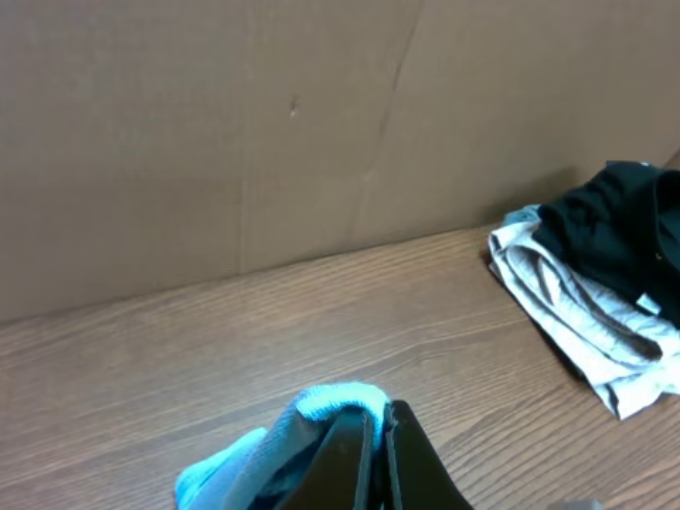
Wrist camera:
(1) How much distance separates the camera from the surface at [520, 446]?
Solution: approximately 47.7 centimeters
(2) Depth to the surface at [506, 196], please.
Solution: approximately 66.9 centimeters
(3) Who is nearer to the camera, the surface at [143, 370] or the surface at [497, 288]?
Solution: the surface at [143, 370]
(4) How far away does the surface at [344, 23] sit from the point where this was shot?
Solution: approximately 34.6 centimeters
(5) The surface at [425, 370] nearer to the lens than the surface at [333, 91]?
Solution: no
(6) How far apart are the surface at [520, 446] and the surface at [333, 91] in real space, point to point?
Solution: approximately 40.8 centimeters
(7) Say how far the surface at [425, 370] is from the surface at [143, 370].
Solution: approximately 29.8 centimeters
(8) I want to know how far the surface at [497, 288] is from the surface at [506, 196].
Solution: approximately 14.8 centimeters
